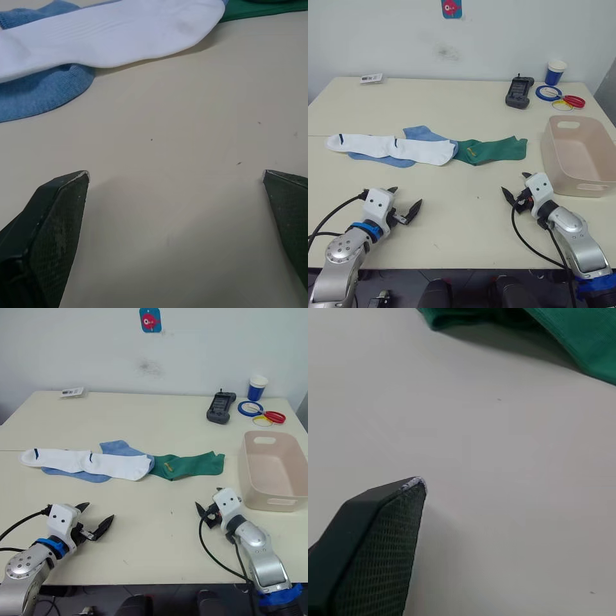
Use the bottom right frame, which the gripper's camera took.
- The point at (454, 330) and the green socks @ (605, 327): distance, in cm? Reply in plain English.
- A string stretched from the point at (454, 330) to the green socks @ (605, 327) would measure 7.4 cm.
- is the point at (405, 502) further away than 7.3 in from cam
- nope
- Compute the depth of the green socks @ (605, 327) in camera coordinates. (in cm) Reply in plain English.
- Seen from the camera, the green socks @ (605, 327) lies at a depth of 17.4 cm.
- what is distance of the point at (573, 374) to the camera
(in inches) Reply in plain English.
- The point at (573, 374) is at a depth of 6.9 in.
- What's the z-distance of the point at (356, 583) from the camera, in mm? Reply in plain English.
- The depth of the point at (356, 583) is 67 mm.
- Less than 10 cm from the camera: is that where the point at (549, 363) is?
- nope
